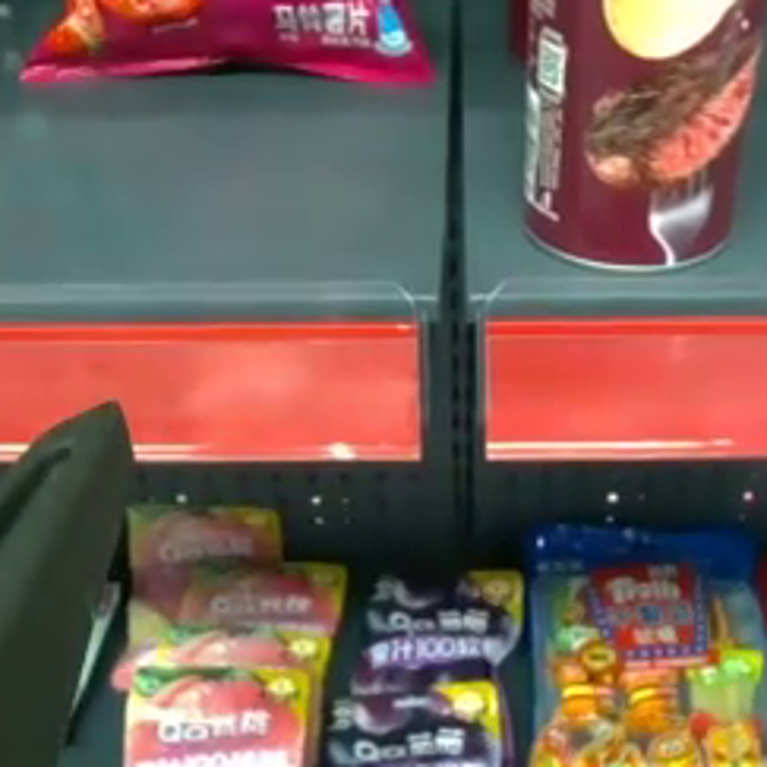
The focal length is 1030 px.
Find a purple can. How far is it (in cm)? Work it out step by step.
Location: (636, 77)
Edge pixels: (528, 88), (755, 88)
Size in pixels = 755 - 528 = 227 px
True size: about 6.1 cm
Distance from the camera = focal length * true size / size in pixels = 1030 * 6.1 / 227 = 27.7 cm
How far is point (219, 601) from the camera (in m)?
0.682
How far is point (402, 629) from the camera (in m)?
0.678
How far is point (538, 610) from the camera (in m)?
0.675
